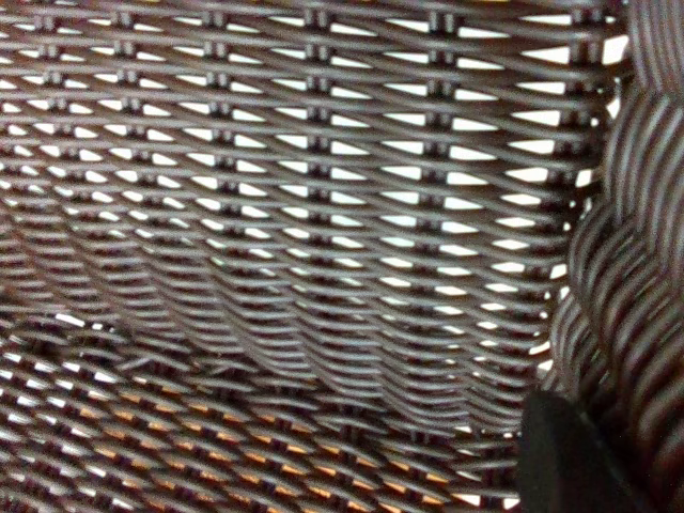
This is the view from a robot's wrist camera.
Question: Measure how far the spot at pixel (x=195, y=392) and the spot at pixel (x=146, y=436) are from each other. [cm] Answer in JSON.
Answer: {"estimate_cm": 2.2}

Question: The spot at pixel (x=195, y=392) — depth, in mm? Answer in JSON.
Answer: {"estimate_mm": 226}

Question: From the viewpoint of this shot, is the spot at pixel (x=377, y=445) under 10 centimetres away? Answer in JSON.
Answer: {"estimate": false}

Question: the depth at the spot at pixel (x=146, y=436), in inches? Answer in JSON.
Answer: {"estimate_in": 8.9}

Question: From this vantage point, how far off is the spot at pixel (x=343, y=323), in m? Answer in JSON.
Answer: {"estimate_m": 0.192}

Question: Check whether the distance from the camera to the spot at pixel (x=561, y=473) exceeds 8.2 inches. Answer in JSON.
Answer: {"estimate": false}

